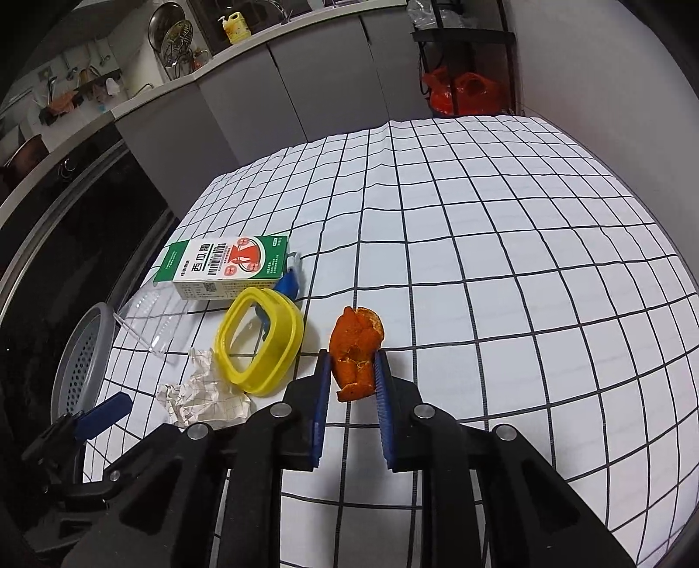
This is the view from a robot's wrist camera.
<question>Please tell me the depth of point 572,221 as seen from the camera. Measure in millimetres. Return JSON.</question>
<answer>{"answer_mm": 176}</answer>
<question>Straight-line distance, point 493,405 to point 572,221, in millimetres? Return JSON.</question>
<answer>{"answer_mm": 187}</answer>
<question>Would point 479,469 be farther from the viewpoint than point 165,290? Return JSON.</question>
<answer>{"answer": false}</answer>
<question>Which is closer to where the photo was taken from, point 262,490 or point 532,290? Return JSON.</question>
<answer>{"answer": "point 262,490"}</answer>
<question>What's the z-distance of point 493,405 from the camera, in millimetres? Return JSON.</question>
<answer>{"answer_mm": 124}</answer>
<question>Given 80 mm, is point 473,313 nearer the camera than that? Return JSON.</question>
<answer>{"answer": false}</answer>
